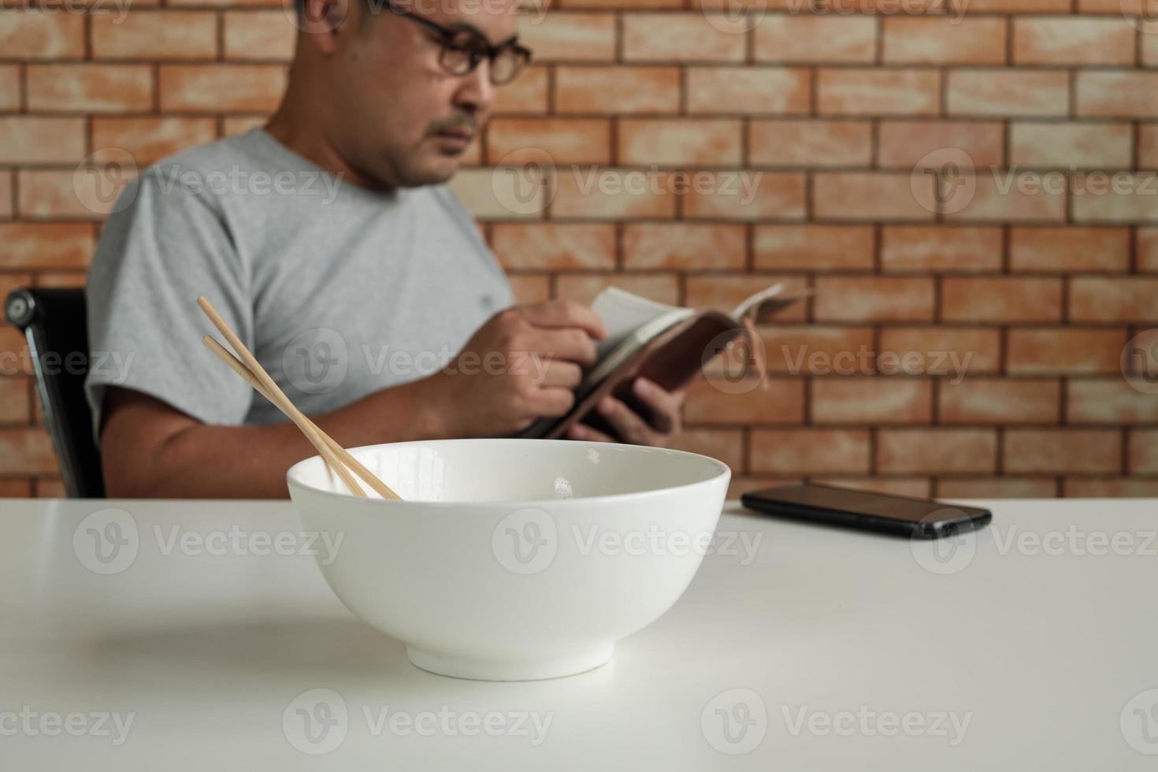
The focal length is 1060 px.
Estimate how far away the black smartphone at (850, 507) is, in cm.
80.0
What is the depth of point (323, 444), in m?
0.514
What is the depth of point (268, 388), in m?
0.503
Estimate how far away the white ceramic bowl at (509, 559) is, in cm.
42.3
